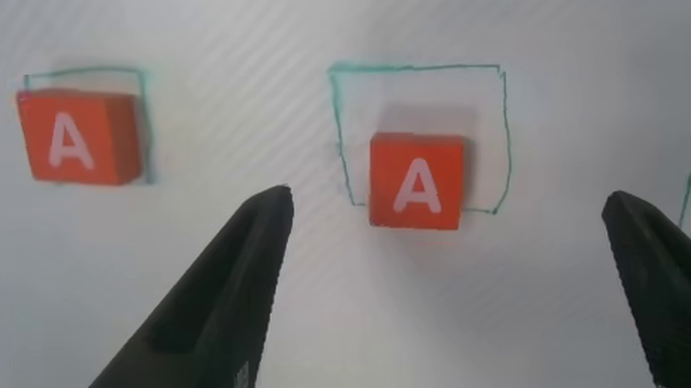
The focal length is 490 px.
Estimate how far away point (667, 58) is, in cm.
15.3
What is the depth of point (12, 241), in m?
0.189
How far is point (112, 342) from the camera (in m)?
0.204
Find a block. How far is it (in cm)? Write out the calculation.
Location: (417, 179)
Endpoints: (415, 227), (418, 134)
Span in the image = sqrt((418 - 415)**2 + (227 - 134)**2) = 93 px
Actual span ~ 3.0 cm
Distance from the camera = focal length * actual span / span in the image = 490 * 3.0 / 93 = 15.8 cm
